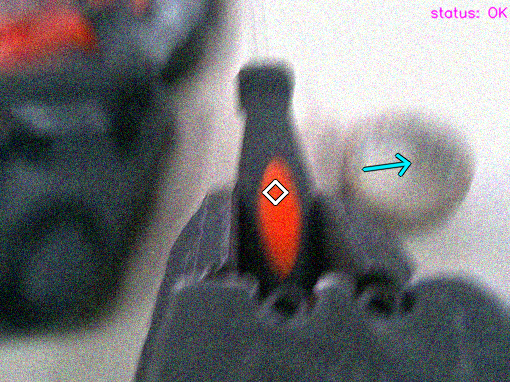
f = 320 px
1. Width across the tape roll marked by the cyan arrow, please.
2.1 inches.
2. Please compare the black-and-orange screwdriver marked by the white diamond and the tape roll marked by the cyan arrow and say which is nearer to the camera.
The black-and-orange screwdriver.
